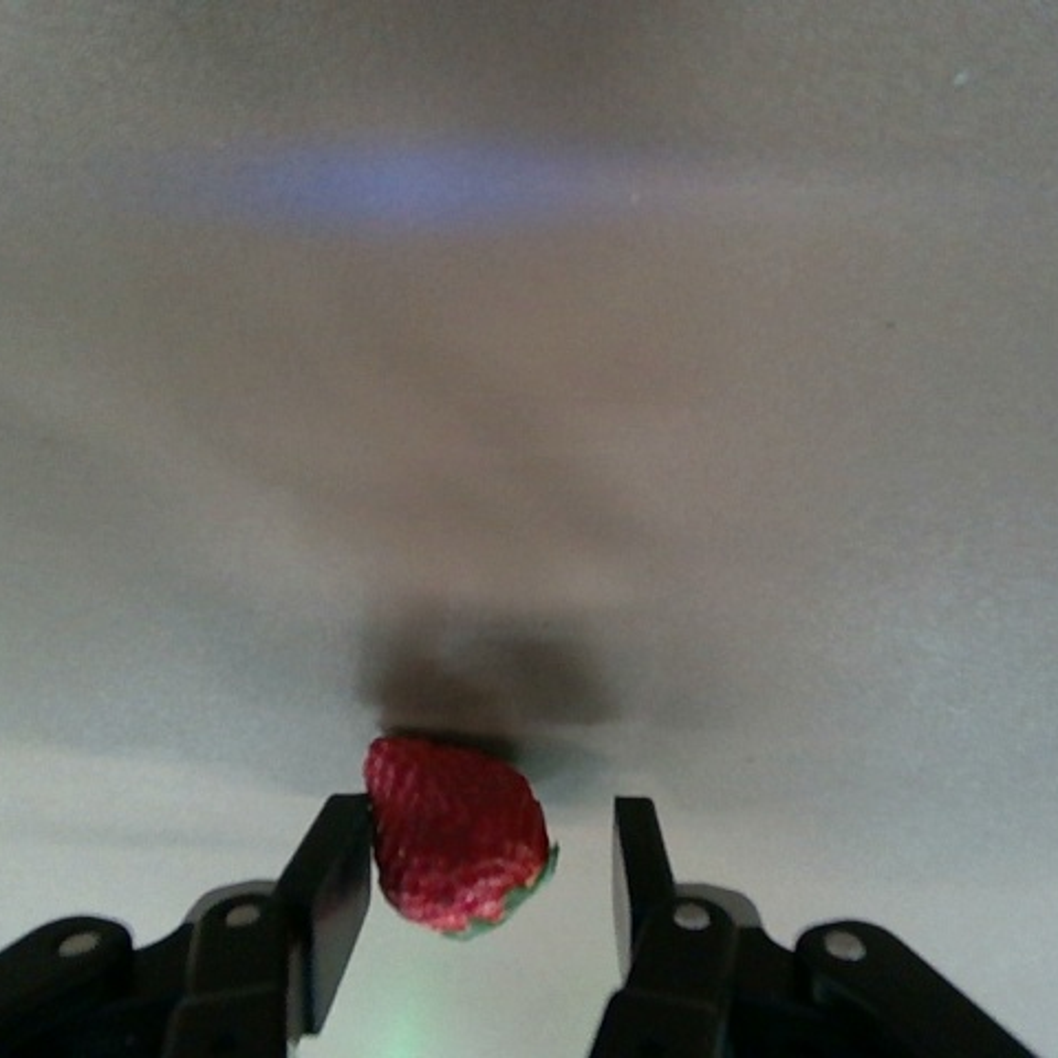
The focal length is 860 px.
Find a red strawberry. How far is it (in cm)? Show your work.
Pixel: (463, 849)
Edges: (451, 746), (477, 933)
Span in pixels = √((477 − 451)² + (933 − 746)²) = 189 px
True span ≈ 3.3 cm
Depth = focal length × true span ÷ span in pixels = 860 × 3.3 ÷ 189 = 15.0 cm
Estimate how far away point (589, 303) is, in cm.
9.8
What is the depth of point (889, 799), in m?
0.17
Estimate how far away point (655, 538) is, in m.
0.12
